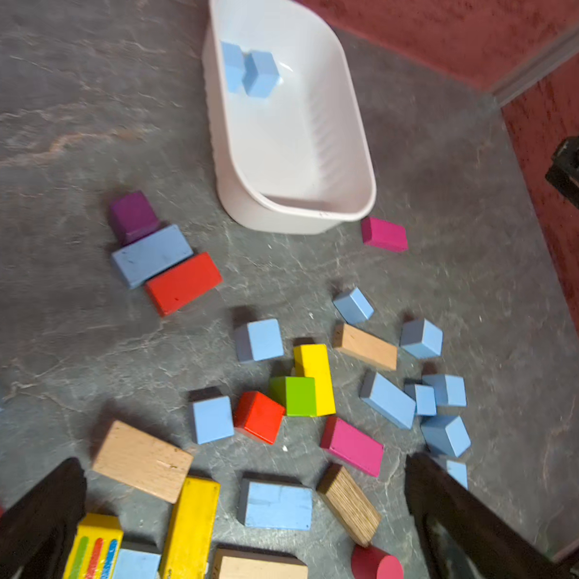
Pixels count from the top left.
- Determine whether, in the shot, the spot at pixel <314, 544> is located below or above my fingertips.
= below
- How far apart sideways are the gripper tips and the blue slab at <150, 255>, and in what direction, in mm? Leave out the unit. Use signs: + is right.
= -78
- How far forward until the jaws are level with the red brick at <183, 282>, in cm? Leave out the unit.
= 18.5
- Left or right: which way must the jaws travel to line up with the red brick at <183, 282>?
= left
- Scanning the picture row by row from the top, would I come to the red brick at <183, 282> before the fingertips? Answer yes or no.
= yes
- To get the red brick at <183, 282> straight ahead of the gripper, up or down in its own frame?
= down
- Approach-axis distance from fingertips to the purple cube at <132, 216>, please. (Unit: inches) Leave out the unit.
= 7.4
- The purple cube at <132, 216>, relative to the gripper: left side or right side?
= left
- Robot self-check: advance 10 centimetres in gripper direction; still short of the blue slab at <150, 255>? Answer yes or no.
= yes
